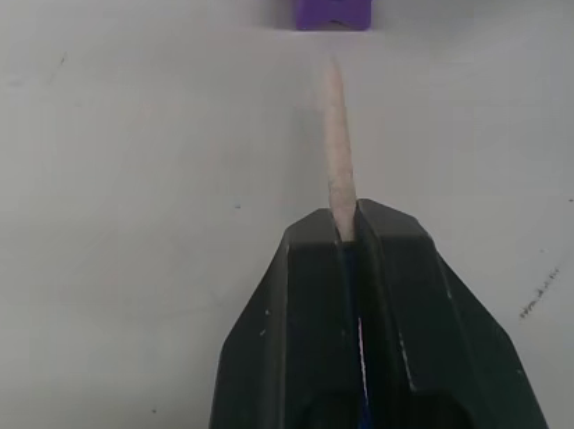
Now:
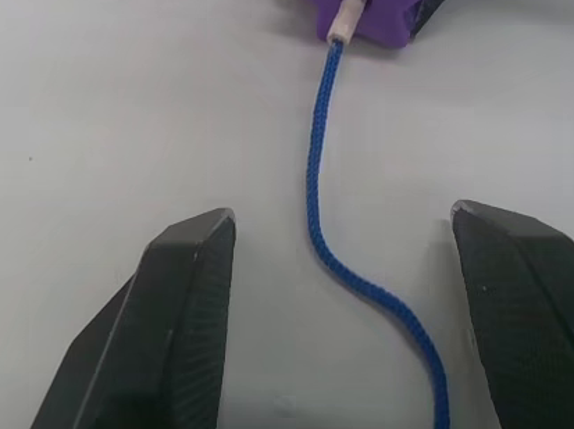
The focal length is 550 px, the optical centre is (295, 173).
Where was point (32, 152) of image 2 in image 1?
[82, 100]
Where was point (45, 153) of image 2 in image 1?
[93, 101]
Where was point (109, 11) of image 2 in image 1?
out of view
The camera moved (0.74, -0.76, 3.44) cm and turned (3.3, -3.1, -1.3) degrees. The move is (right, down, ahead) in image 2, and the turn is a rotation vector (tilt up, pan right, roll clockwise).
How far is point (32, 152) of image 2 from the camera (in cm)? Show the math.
Match in image 1: (82, 100)
Lens distortion: small
Without the rotation = (82, 100) rotated by (-3.3, 3.1, 1.3) degrees = (118, 129)
Shift in x = 118 - 32 = 86 px
Pixels from centre = 118 - 295 = -177 px
Depth = (focal length · move right - pixels from centre · move ahead) / shift = (550 · 0.74 - (-177) · 3.44) / 86 = (407 - (-608.88)) / 86 = 1015.88 / 86 = 11.8 cm
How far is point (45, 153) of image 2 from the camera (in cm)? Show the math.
Match in image 1: (93, 101)
Lens distortion: small
Without the rotation = (93, 101) rotated by (-3.3, 3.1, 1.3) degrees = (129, 130)
Shift in x = 129 - 45 = 84 px
Pixels from centre = 129 - 295 = -166 px
Depth = (focal length · move right - pixels from centre · move ahead) / shift = (550 · 0.74 - (-166) · 3.44) / 84 = (407 - (-571.04)) / 84 = 978.04 / 84 = 11.6 cm
